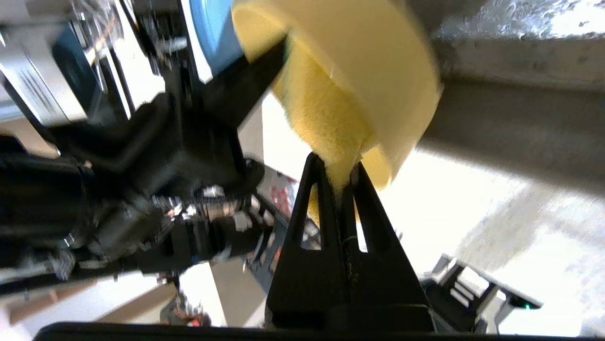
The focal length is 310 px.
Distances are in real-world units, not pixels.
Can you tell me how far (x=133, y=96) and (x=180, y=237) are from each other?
2.864ft

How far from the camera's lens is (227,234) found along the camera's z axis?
542 millimetres

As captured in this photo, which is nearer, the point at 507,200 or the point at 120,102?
the point at 507,200

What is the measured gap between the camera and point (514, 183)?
0.212 metres

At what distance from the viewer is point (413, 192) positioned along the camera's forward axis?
0.284 metres

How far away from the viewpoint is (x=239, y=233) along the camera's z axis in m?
0.557

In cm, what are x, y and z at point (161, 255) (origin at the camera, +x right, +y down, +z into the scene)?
(-20.7, 12.7, 44.5)

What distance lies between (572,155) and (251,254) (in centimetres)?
50.8

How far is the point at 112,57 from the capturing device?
1040mm

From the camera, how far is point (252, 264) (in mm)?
612

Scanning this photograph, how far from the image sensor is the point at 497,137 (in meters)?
0.254

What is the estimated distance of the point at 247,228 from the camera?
572 millimetres

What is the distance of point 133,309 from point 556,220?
3.936 metres

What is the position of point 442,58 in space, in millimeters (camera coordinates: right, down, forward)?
(193, -153, 421)

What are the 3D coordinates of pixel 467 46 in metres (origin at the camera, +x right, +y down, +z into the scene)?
(0.212, -0.157, 0.392)

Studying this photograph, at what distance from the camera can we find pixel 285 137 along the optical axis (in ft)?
1.388

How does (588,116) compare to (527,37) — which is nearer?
(588,116)

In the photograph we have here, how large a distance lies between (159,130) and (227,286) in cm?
142.3

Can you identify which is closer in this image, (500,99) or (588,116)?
(588,116)

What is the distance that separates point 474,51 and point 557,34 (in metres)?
0.084

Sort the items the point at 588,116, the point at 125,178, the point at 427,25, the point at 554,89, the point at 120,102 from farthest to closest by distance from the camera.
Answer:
the point at 120,102 → the point at 427,25 → the point at 554,89 → the point at 588,116 → the point at 125,178

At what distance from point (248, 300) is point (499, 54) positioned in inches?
62.04

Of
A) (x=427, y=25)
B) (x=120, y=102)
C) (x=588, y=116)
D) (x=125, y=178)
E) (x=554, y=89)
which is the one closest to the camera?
(x=125, y=178)
